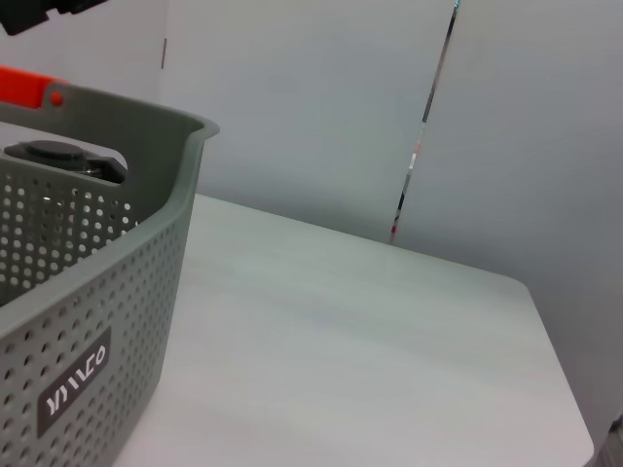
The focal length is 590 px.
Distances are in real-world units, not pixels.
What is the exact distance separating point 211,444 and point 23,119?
0.261 meters

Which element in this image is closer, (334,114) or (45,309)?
(45,309)

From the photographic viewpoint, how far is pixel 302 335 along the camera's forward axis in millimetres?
567

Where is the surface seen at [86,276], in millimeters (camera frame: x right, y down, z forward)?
(-83, 15, 228)

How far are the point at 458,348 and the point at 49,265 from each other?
39.6cm

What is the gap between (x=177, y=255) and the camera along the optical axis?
374 mm

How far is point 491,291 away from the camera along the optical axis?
0.786m

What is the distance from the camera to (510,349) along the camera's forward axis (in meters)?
0.636

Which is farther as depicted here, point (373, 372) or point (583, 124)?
point (583, 124)

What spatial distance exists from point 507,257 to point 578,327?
152 mm

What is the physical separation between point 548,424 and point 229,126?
1.986 feet

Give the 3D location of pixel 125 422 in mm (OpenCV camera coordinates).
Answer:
(-106, 110, 353)

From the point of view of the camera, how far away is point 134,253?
11.26 inches

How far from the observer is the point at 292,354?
1.739 ft

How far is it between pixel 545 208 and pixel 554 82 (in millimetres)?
176

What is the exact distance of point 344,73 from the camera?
85.5cm

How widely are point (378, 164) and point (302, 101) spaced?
0.481 feet

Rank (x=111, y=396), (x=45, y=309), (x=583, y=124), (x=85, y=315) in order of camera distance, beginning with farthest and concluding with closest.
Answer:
(x=583, y=124) > (x=111, y=396) > (x=85, y=315) > (x=45, y=309)

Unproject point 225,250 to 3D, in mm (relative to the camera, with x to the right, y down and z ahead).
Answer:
(-98, 16, 726)

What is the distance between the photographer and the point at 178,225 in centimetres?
35.5

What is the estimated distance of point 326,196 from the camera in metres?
0.917

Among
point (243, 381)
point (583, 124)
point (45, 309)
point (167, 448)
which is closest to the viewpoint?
point (45, 309)

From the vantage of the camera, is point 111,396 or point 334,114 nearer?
point 111,396
